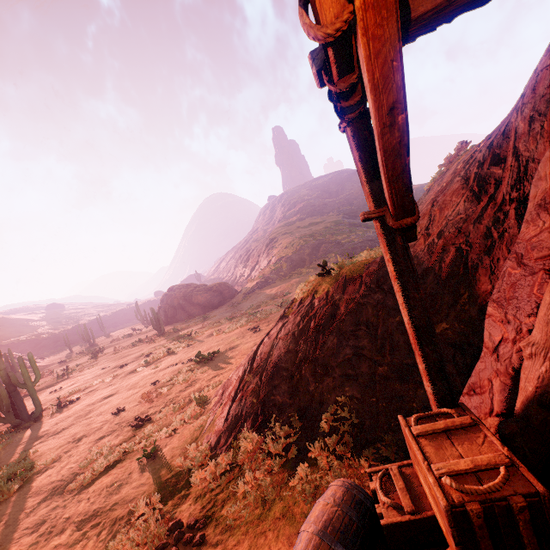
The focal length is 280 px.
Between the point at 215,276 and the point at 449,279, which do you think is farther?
the point at 215,276

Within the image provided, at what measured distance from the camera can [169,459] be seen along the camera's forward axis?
246 inches

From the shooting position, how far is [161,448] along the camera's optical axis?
6848 millimetres

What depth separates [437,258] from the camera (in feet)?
16.2

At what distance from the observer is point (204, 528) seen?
13.6 ft

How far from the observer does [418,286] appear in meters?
2.71

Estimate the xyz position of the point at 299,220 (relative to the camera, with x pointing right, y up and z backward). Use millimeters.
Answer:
(5636, 12557, -63281)

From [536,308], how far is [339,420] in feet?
10.3

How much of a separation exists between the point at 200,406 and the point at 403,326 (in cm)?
613

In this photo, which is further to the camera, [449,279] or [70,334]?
[70,334]

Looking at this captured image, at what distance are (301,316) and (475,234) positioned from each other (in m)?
3.70

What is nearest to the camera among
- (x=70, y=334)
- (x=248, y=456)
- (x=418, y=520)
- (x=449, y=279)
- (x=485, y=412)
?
(x=418, y=520)

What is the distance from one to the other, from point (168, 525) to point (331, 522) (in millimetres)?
3179

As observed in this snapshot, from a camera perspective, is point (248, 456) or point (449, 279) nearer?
point (449, 279)

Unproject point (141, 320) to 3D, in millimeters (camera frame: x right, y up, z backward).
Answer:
(-26651, -8998, -54844)

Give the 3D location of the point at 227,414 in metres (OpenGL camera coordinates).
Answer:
(-1.08, -3.16, -6.22)

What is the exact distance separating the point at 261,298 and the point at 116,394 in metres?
19.2

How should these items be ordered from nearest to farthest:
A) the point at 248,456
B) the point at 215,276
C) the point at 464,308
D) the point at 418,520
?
the point at 418,520 < the point at 464,308 < the point at 248,456 < the point at 215,276

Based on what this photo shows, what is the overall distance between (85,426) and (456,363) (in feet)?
39.4

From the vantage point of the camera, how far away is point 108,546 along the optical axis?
431cm

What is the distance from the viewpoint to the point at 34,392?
42.5 ft

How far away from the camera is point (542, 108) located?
4129 millimetres

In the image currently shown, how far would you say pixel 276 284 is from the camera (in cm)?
3506
